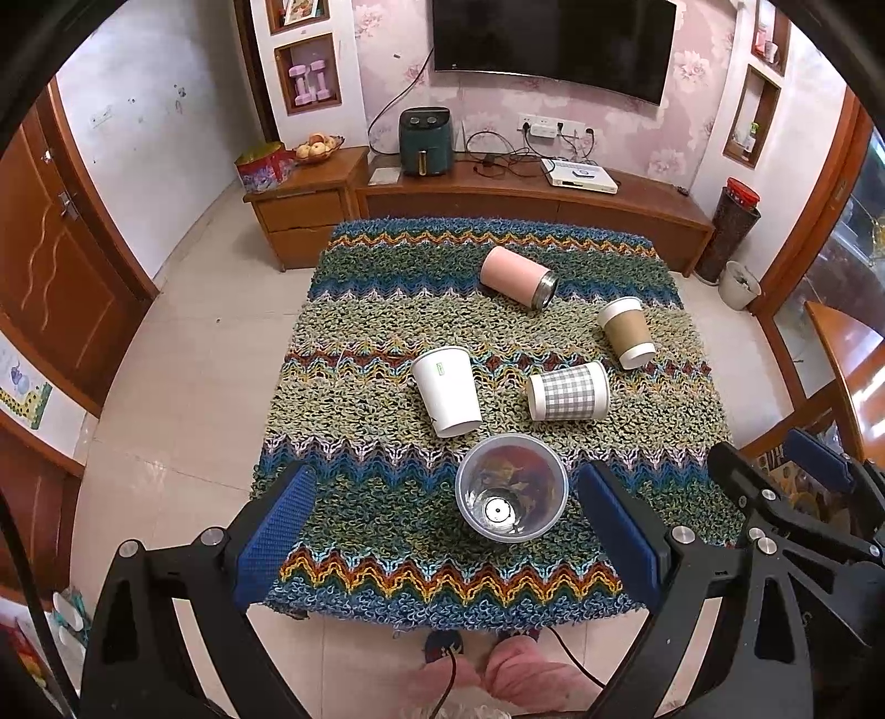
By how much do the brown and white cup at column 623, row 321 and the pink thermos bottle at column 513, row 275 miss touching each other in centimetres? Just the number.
7.1

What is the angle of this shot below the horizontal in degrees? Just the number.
57

